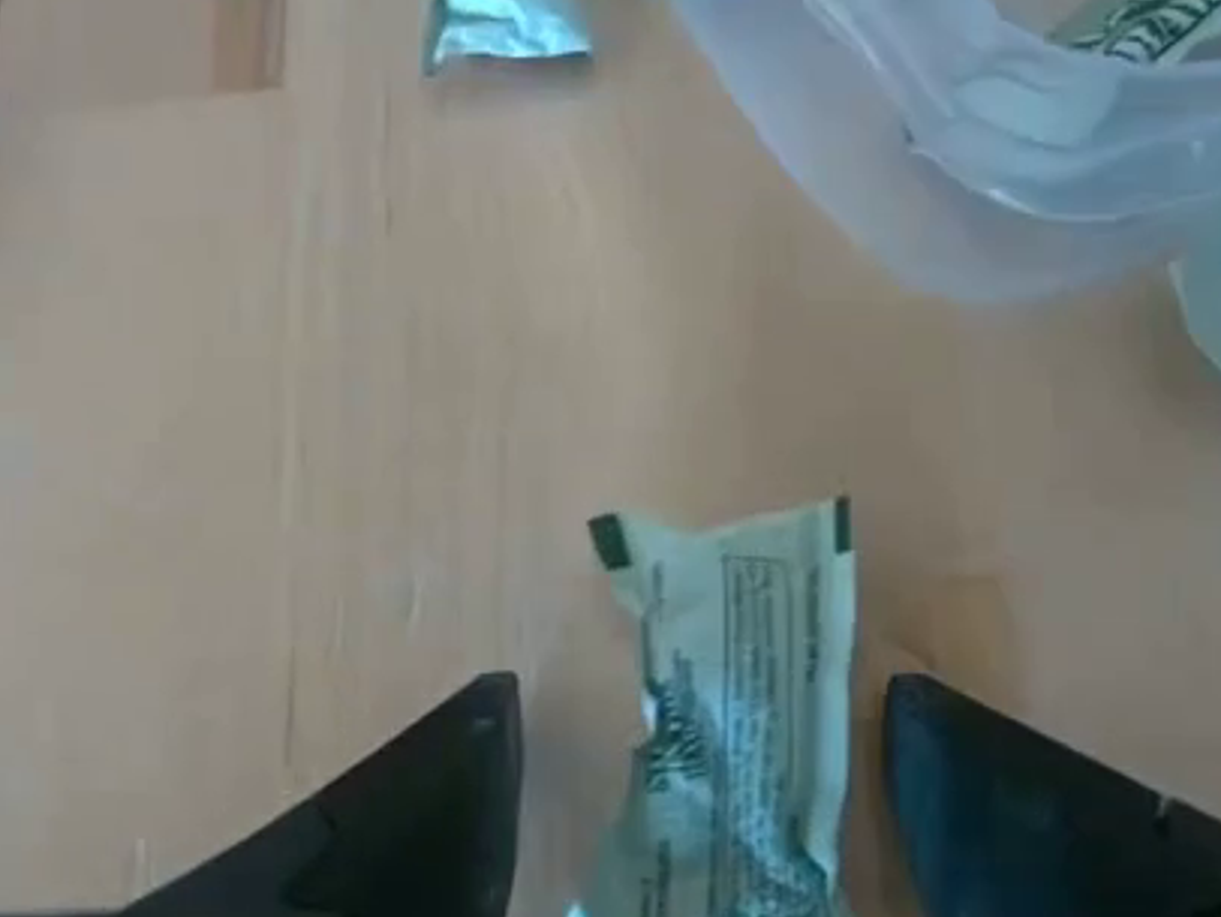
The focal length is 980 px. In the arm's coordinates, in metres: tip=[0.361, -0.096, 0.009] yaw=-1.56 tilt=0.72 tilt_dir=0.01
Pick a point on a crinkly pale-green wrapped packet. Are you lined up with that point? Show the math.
Crinkly pale-green wrapped packet: pixel (723, 771)
Spot straight below the gripper: (709, 717)
Offset right in the image ≈ 0.001 m
Offset up in the image ≈ -0.007 m
Image right, in the arm's axes = (cos(yaw), sin(yaw)) = (cos(-1.56), sin(-1.56)) = (0.011, -1.000)
Image up, in the arm's axes = (-sin(yaw), cos(yaw)) = (1.000, 0.011)
Move = offset right · image right + offset up · image up = 0.001 · (0.011, -1.000) + (-0.007) · (1.000, 0.011) = (-0.007, -0.001) m
Target = tip + move = (0.361, -0.096) + (-0.007, -0.001) = (0.354, -0.097) m
Distance to move = √((-0.007)² + (-0.001)²) = 0.007 m
Lined up (within 0.02 m)? 0.007 < 0.02, so yes
